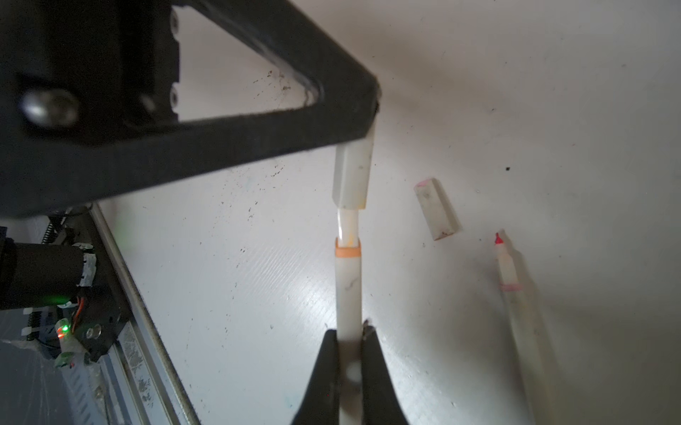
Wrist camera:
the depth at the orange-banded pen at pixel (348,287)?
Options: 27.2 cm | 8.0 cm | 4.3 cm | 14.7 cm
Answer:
8.0 cm
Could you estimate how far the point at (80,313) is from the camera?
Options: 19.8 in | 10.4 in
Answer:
10.4 in
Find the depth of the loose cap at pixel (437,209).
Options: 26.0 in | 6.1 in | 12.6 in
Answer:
6.1 in
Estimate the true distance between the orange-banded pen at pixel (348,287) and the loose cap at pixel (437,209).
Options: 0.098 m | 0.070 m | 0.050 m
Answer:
0.098 m
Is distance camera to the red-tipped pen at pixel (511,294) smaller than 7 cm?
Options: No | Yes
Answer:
No
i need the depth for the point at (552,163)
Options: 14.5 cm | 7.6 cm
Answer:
14.5 cm
